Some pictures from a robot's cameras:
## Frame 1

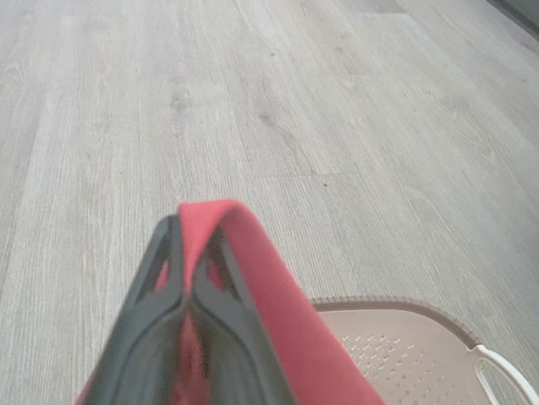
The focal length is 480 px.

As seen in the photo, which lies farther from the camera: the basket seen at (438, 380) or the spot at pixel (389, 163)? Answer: I think the spot at pixel (389, 163).
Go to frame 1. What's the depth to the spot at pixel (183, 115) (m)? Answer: The spot at pixel (183, 115) sits about 0.886 m away.
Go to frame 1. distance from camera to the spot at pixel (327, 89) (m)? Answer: I'd estimate 1.013 m.
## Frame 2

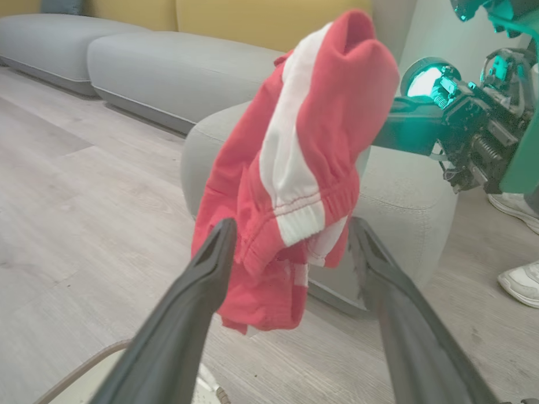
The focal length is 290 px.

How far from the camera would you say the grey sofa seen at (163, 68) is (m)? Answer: Maybe 1.211 m.
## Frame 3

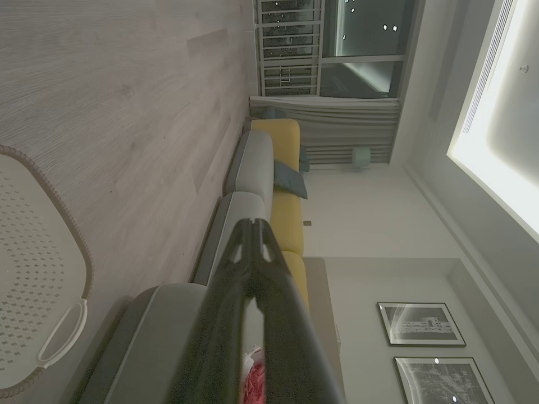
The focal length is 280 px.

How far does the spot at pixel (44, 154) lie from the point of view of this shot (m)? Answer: Close to 0.539 m.
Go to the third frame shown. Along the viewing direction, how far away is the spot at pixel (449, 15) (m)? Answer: Estimated at 3.398 m.
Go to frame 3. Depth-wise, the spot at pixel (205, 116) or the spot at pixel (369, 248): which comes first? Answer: The spot at pixel (205, 116), I think.
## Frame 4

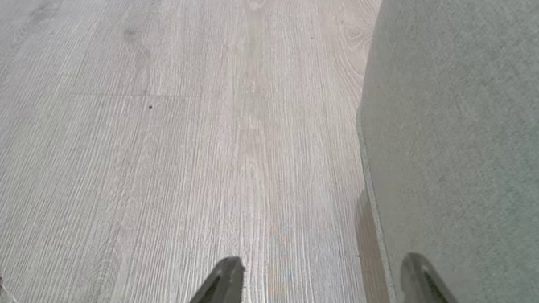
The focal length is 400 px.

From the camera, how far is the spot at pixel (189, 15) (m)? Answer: I'd estimate 0.790 m.
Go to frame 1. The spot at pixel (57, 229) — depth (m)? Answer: I'd estimate 0.665 m.
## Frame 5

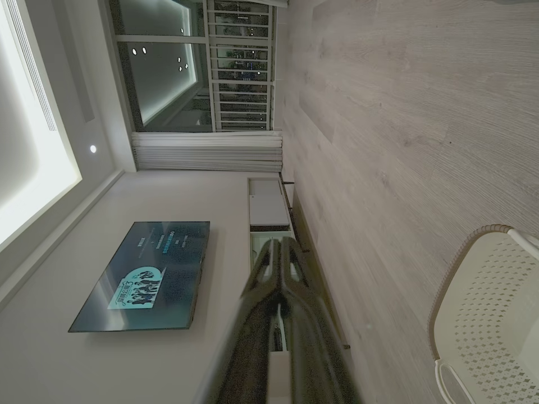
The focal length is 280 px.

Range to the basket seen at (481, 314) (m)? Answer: The depth is 0.487 m.
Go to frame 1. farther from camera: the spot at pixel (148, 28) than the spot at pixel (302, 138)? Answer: yes
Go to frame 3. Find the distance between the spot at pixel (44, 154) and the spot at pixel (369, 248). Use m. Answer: Estimated: 2.929 m.
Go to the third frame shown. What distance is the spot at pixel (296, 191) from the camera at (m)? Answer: About 3.097 m.
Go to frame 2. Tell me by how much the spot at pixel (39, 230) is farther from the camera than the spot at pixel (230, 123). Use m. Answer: That's about 0.230 m.
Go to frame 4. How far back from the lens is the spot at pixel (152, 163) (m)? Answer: The camera is 0.536 m from the spot at pixel (152, 163).
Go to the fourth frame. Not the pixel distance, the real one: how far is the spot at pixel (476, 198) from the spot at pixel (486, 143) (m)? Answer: I get 0.025 m.
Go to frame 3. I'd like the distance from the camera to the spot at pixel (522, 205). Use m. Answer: 2.750 m.
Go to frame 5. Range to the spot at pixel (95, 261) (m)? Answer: Close to 2.140 m.
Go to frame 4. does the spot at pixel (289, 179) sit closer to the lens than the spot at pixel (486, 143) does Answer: no
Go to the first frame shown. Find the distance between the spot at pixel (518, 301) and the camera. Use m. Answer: 0.694 m or so.
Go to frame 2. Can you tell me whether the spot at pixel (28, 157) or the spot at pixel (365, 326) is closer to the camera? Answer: The spot at pixel (365, 326) is nearer.
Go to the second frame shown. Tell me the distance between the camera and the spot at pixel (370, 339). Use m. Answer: The spot at pixel (370, 339) sits about 0.605 m away.
